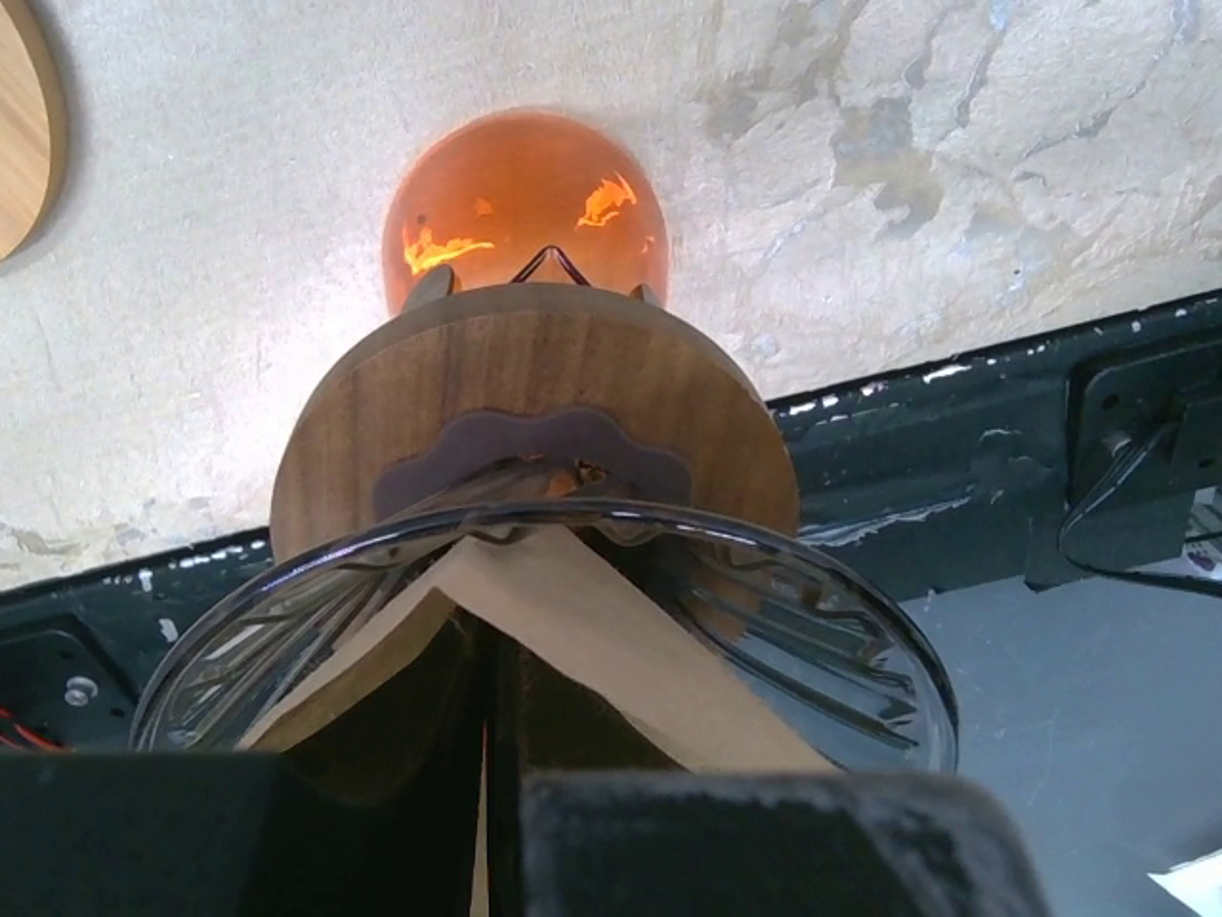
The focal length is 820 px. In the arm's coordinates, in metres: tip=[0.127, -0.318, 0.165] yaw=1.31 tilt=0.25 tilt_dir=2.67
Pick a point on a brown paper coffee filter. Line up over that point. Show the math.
Brown paper coffee filter: pixel (661, 639)
Where the gripper would land: (498, 287)
Offset right in the picture ≈ 0.019 m
Offset up in the picture ≈ 0.028 m (measured parallel to the ground, though from here the point appears below the landing spot)
Picture right, in the arm's axes = (cos(yaw), sin(yaw)) = (cos(1.31), sin(1.31)) = (0.258, 0.966)
Picture up, in the arm's axes = (-sin(yaw), cos(yaw)) = (-0.966, 0.258)
Move = offset right × picture right + offset up × picture up = 0.019 × (0.258, 0.966) + 0.028 × (-0.966, 0.258) = (-0.022, 0.026) m
New position = tip + move = (0.127, -0.318) + (-0.022, 0.026) = (0.105, -0.292) m
Length of the move = √((-0.022)² + 0.026²) = 0.034 m
Lined up already (within 0.02 m)? 0.034 ≥ 0.02, so no
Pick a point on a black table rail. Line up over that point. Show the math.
Black table rail: pixel (1062, 440)
Where the gripper would land: (498, 287)
Offset right in the picture ≈ 0.219 m
Offset up in the picture ≈ -0.063 m
Picture right, in the arm's axes = (cos(yaw), sin(yaw)) = (cos(1.31), sin(1.31)) = (0.258, 0.966)
Picture up, in the arm's axes = (-sin(yaw), cos(yaw)) = (-0.966, 0.258)
Move = offset right × picture right + offset up × picture up = 0.219 × (0.258, 0.966) + (-0.063) × (-0.966, 0.258) = (0.117, 0.195) m
New position = tip + move = (0.127, -0.318) + (0.117, 0.195) = (0.244, -0.123) m
Length of the move = √(0.117² + 0.195²) = 0.227 m
Lined up already (within 0.02 m)? 0.227 ≥ 0.02, so no
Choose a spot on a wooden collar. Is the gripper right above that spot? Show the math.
Wooden collar: pixel (356, 421)
Where the gripper would land: (498, 287)
Offset right in the picture ≈ -0.024 m
Offset up in the picture ≈ 0.033 m (measured parallel to the ground, though from here the point appears below the landing spot)
Picture right, in the arm's axes = (cos(yaw), sin(yaw)) = (cos(1.31), sin(1.31)) = (0.258, 0.966)
Picture up, in the arm's axes = (-sin(yaw), cos(yaw)) = (-0.966, 0.258)
Move = offset right × picture right + offset up × picture up = -0.024 × (0.258, 0.966) + 0.033 × (-0.966, 0.258) = (-0.038, -0.015) m
New position = tip + move = (0.127, -0.318) + (-0.038, -0.015) = (0.089, -0.333) m
Length of the move = √((-0.038)² + (-0.015)²) = 0.041 m
Lined up (within 0.02 m)? 0.041 ≥ 0.02, so no
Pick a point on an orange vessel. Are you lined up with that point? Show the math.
Orange vessel: pixel (527, 201)
Where the gripper would land: (498, 287)
Offset right in the picture ≈ 0.009 m
Offset up in the picture ≈ 0.037 m
Picture right, in the arm's axes = (cos(yaw), sin(yaw)) = (cos(1.31), sin(1.31)) = (0.258, 0.966)
Picture up, in the arm's axes = (-sin(yaw), cos(yaw)) = (-0.966, 0.258)
Move = offset right × picture right + offset up × picture up = 0.009 × (0.258, 0.966) + 0.037 × (-0.966, 0.258) = (-0.033, 0.018) m
New position = tip + move = (0.127, -0.318) + (-0.033, 0.018) = (0.094, -0.300) m
Length of the move = √((-0.033)² + 0.018²) = 0.038 m
Lined up (within 0.02 m)? 0.038 ≥ 0.02, so no
